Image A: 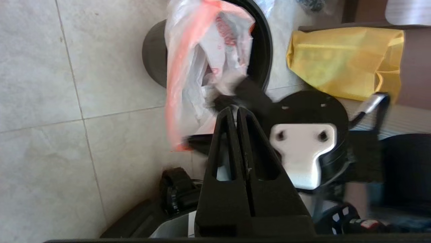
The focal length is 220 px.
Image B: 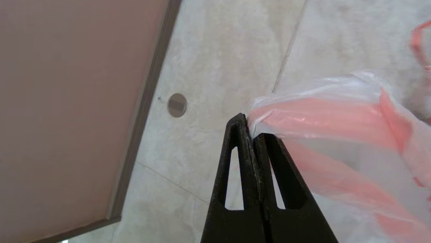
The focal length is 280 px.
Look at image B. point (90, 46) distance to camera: 551 millimeters
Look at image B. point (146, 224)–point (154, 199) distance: 78 millimeters
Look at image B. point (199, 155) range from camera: 650 millimeters
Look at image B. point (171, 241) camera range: 684 millimeters
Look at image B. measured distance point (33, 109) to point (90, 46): 155 millimeters
